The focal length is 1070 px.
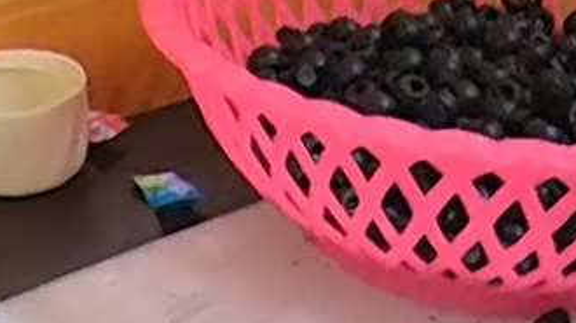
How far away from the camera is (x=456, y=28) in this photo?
1.750 ft

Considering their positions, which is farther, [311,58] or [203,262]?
[311,58]

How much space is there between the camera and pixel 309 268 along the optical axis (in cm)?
46.3

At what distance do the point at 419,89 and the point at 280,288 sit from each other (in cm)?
10.5

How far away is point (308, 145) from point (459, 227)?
5.9 centimetres

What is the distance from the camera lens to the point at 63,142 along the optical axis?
51.1 cm

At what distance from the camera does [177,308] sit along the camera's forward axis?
432 millimetres

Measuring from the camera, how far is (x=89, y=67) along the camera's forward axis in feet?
2.005

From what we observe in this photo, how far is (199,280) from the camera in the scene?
0.449m

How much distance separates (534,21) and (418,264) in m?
0.245

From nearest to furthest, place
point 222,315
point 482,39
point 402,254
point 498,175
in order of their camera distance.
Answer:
1. point 498,175
2. point 402,254
3. point 222,315
4. point 482,39

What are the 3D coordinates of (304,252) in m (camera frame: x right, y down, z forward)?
(0.007, 0.040, 0.471)

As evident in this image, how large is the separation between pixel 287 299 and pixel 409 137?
0.419 feet

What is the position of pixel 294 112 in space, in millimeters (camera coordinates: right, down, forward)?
(2, -16, 365)

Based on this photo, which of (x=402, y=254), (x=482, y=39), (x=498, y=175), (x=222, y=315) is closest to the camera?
(x=498, y=175)

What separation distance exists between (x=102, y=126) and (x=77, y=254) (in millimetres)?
77

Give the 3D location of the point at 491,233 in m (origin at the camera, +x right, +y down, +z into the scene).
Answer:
(0.069, 0.024, 0.361)

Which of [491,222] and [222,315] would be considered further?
[222,315]

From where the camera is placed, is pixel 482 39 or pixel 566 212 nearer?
pixel 566 212

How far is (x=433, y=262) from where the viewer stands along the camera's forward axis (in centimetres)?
39.3

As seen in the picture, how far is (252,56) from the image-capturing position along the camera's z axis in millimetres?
533

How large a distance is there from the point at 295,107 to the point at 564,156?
0.298ft

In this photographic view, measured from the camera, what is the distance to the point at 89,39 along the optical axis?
1.995 ft
